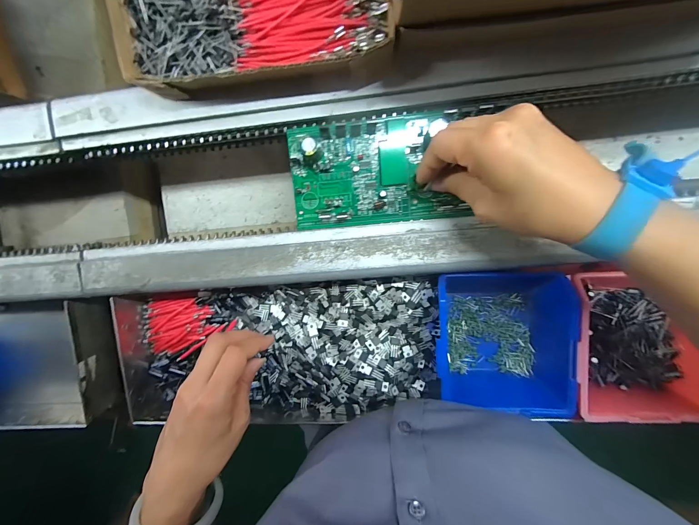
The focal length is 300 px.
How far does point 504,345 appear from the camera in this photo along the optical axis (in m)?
0.326

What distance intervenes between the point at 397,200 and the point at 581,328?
19.9 cm

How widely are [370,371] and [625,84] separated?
353 mm

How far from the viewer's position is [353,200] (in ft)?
0.933

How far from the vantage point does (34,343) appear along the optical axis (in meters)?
0.449

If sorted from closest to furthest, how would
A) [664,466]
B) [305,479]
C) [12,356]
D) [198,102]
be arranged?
[305,479]
[198,102]
[664,466]
[12,356]

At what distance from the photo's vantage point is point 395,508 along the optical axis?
0.197 m

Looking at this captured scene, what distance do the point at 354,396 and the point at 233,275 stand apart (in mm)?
181

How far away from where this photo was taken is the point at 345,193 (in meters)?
0.284

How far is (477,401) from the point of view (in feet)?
1.149

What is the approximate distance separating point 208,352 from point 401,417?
0.574ft

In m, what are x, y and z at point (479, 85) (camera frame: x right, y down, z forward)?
(0.115, -0.156, 0.261)

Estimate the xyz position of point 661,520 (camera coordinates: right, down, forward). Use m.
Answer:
(0.162, 0.134, 0.154)

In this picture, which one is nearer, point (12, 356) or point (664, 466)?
point (664, 466)

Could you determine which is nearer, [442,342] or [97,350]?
[442,342]

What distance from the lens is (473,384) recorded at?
0.351 m

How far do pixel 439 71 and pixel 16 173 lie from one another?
1.657 feet

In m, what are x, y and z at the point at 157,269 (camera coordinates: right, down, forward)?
(-0.194, 0.007, 0.299)

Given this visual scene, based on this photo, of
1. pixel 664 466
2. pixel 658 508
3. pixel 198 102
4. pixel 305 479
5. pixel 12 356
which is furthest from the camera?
pixel 12 356

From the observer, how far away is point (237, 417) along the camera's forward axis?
0.257 meters

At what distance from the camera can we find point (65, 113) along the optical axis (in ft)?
0.939

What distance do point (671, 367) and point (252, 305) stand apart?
43.5 centimetres

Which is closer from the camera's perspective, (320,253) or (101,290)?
(320,253)
